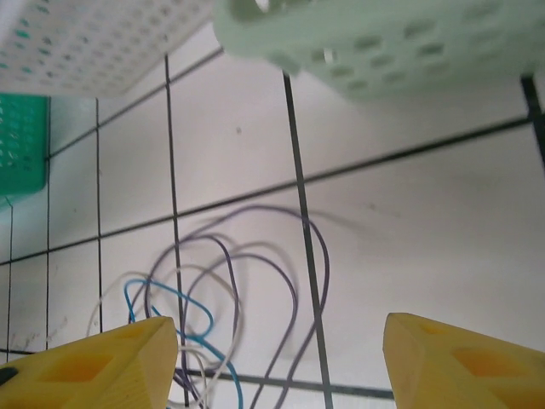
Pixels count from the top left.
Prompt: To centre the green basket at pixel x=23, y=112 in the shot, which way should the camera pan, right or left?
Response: left

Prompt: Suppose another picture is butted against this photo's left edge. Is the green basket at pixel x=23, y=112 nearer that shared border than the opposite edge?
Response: yes

